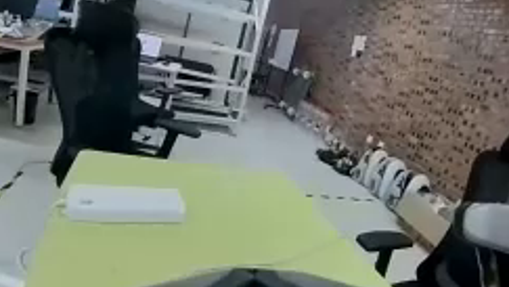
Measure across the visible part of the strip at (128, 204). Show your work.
Real size ≈ 22.0 cm
Endpoints: (65, 202), (185, 206)
Apparent size = sqrt((185 - 65)^2 + (206 - 202)^2) = 120 px
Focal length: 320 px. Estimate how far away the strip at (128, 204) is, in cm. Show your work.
Depth = focal length * real size / apparent size = 320 * 22.0 / 120 = 58.7 cm
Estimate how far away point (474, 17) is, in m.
2.46
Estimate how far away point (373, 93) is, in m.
3.76
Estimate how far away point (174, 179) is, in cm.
76.0
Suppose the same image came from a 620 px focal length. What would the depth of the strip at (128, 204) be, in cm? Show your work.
Depth = focal length * real size / apparent size = 620 * 22.0 / 120 = 113.7 cm
